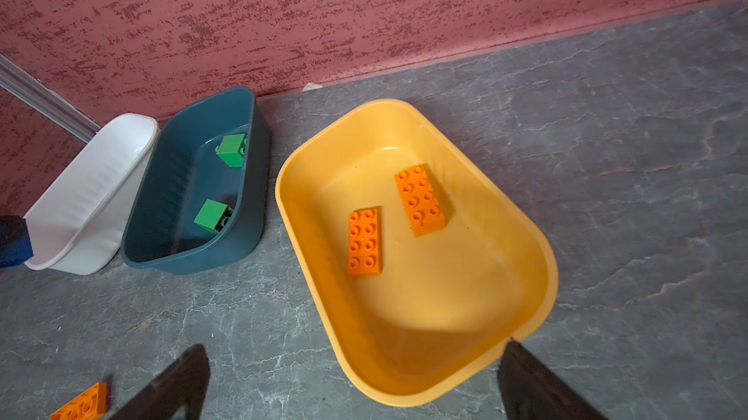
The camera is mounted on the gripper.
Choose left or right: which side of the hand is the orange plastic brick at column 426, row 218 on in the photo?
[A] left
[B] right
B

if the gripper stays where it is, does the orange lego at column 364, row 231 have to go left to line up with it?
[A] No
[B] Yes
B

What's the sideways direction that gets the gripper clear of the yellow tub at column 423, row 323?
[A] right
[B] left
B

